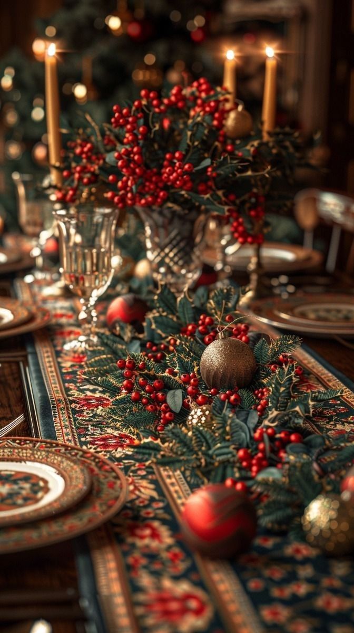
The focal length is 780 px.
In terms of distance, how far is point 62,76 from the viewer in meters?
3.94

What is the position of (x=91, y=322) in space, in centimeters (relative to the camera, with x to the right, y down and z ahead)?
(-15, 1, 137)

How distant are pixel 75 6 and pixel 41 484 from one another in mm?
3726

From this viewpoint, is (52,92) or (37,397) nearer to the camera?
(37,397)

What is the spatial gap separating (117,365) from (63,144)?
1333 mm

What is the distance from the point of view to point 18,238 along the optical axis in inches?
89.9

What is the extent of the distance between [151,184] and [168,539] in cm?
80

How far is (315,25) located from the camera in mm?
4777

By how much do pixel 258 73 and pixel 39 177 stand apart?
2.91 metres

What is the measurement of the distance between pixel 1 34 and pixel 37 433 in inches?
217

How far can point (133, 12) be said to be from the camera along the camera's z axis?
3.76 meters

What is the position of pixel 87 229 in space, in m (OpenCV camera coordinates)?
(-0.15, -0.15, 1.32)

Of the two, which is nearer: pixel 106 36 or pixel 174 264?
pixel 174 264

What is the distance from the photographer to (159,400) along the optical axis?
0.99m

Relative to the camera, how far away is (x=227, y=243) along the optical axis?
1664 millimetres

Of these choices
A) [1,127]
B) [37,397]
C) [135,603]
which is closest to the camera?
[135,603]

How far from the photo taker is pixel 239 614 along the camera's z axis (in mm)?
590

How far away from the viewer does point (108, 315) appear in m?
1.38

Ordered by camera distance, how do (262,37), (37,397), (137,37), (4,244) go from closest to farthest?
(37,397) → (4,244) → (137,37) → (262,37)

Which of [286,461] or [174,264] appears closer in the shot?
[286,461]

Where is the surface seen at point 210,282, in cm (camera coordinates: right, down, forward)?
(8, -8, 175)

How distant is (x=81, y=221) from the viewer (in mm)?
1312

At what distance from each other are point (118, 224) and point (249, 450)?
1024 millimetres
